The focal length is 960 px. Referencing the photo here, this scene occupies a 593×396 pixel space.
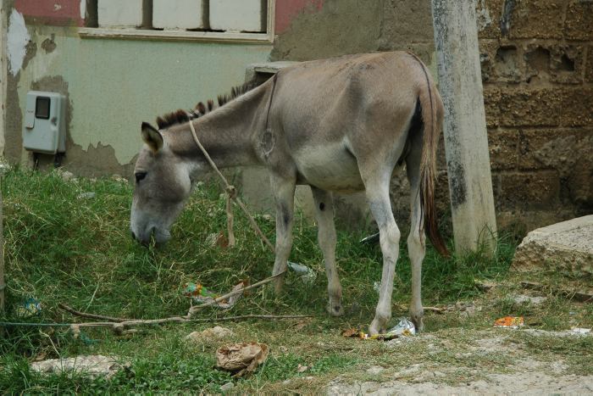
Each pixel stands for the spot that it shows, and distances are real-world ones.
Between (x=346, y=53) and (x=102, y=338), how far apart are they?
3.33 m

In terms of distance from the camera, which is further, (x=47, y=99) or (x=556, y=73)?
(x=47, y=99)

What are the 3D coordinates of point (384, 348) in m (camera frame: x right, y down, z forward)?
(0.47, 0.81, 5.16)

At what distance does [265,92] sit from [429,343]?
225 centimetres

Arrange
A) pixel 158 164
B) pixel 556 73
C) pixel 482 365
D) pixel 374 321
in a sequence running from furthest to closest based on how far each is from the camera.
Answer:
pixel 556 73 → pixel 158 164 → pixel 374 321 → pixel 482 365

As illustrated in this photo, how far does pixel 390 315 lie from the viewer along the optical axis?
578 cm

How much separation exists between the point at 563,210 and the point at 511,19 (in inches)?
66.1

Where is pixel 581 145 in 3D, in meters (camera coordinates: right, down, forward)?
(2.38, -0.44, 8.02)

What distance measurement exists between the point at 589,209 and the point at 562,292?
1.93m

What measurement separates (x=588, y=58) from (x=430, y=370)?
4191 mm

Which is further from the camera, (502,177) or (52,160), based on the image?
(52,160)

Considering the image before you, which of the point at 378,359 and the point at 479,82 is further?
the point at 479,82

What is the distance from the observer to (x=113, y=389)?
4742 mm

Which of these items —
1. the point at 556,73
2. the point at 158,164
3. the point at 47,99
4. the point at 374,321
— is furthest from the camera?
the point at 47,99

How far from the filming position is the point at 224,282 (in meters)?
6.64

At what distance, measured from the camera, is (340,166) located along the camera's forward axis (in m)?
5.88

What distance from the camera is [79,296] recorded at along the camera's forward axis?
6.32 meters

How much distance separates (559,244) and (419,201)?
143cm

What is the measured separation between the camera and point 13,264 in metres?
6.38

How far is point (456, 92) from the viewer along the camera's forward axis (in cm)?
703

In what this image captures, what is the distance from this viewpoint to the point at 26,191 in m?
7.61

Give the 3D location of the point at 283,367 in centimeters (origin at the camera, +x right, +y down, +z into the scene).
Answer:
(-7, 87, 492)

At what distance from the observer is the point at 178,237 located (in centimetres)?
721
